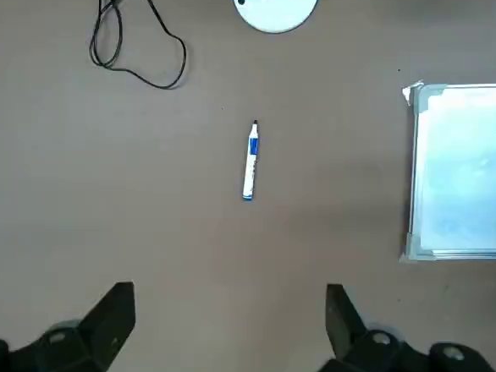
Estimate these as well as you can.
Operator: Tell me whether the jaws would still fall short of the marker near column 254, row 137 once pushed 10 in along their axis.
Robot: Yep.
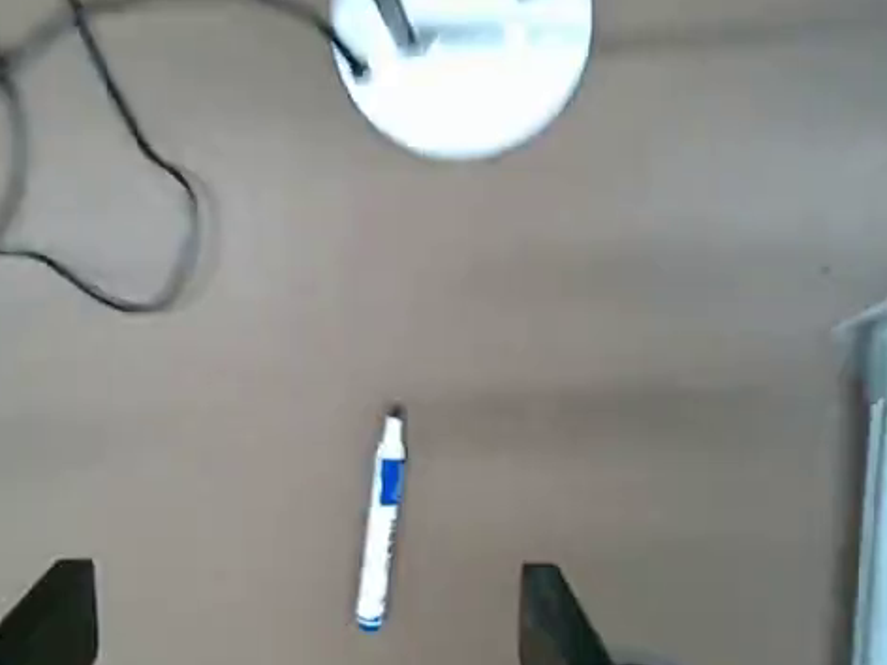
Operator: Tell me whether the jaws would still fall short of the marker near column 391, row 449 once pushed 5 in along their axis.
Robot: Yep.
